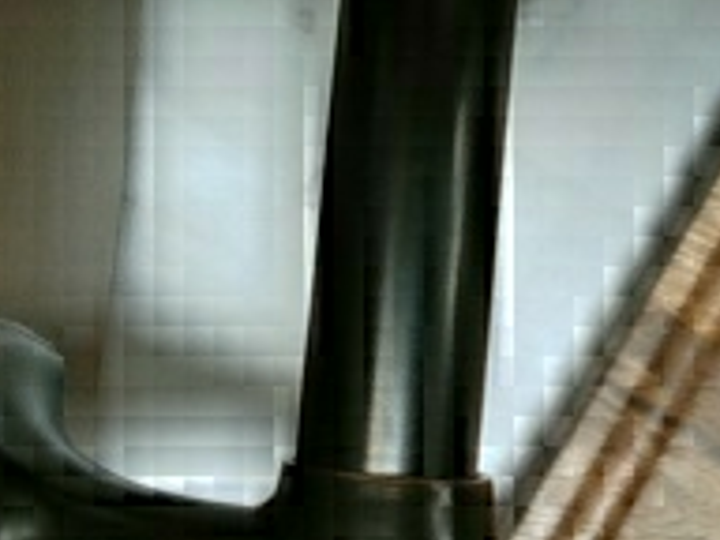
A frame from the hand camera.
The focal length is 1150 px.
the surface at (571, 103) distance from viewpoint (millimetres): 210
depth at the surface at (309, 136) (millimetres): 214
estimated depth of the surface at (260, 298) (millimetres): 213
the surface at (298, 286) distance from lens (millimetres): 213
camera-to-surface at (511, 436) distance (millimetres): 207
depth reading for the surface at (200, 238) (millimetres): 213
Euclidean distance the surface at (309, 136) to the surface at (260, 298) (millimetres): 31
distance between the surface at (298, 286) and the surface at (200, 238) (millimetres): 20
